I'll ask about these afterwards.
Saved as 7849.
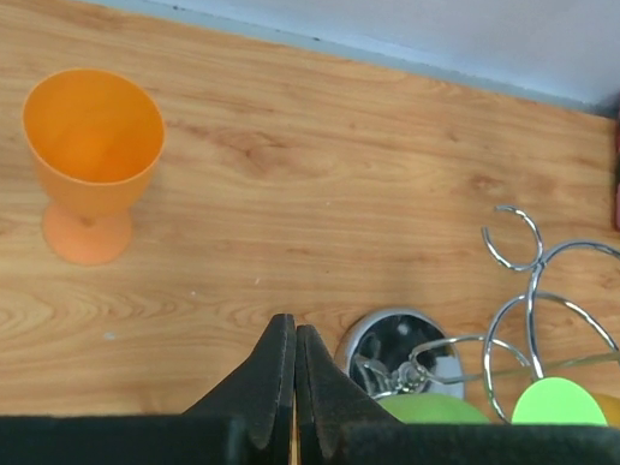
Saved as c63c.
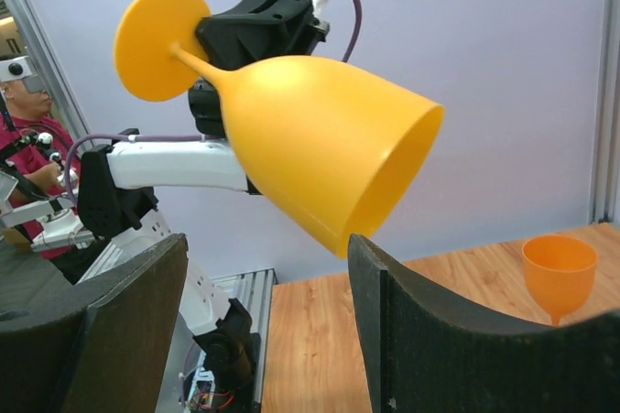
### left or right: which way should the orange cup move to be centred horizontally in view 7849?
Right.

